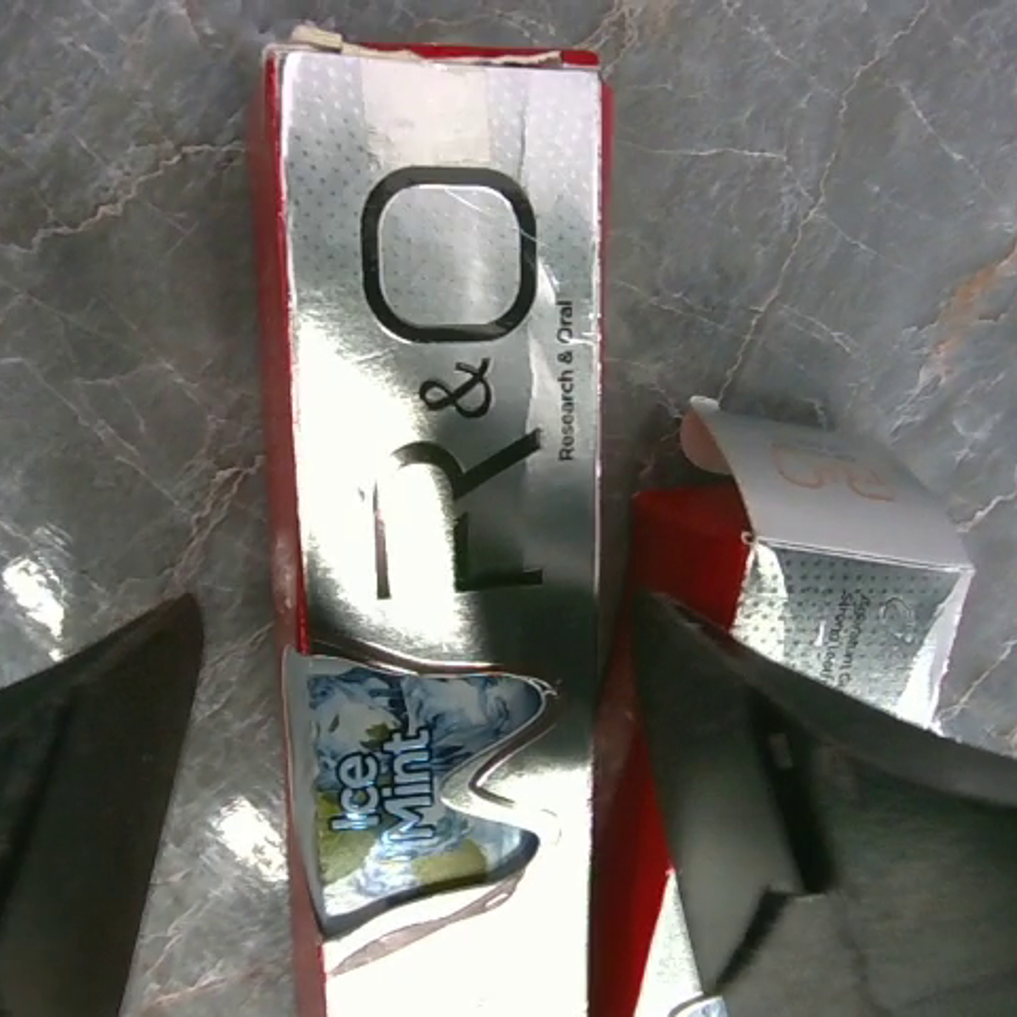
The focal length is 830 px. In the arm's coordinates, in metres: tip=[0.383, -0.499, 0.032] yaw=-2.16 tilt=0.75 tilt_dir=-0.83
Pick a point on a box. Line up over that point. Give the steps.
Box: pixel (433, 179)
Where the gripper would land: (413, 615)
Gap right in the picture ≈ -0.003 m
Gap up in the picture ≈ 0.069 m
Picture right, in the arm's axes = (cos(yaw), sin(yaw)) = (cos(-2.16), sin(-2.16)) = (-0.556, -0.831)
Picture up, in the arm's axes = (-sin(yaw), cos(yaw)) = (0.831, -0.556)
Move = gap right × picture right + gap up × picture up = -0.003 × (-0.556, -0.831) + 0.069 × (0.831, -0.556) = (0.059, -0.036) m
Target = tip + move = (0.383, -0.499) + (0.059, -0.036) = (0.442, -0.535) m
Distance to move = √(0.059² + (-0.036)²) = 0.069 m
Lined up already (within 0.02 m)? 0.069 ≥ 0.02, so no
